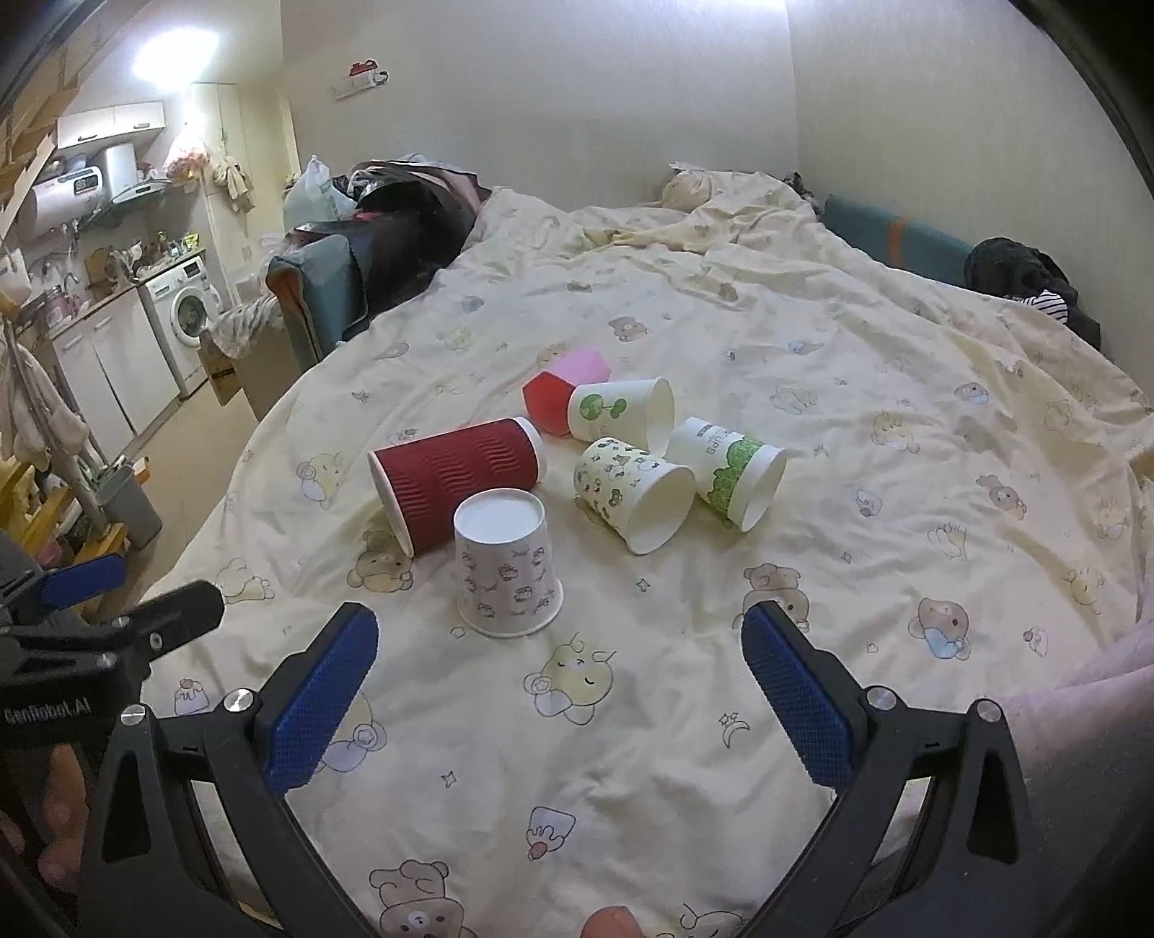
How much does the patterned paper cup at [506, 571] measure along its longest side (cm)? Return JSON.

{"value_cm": 9.3}

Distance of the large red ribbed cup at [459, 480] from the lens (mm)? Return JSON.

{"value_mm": 317}

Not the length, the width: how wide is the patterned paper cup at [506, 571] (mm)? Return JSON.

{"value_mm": 56}

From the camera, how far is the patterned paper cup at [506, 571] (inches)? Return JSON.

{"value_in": 9.6}

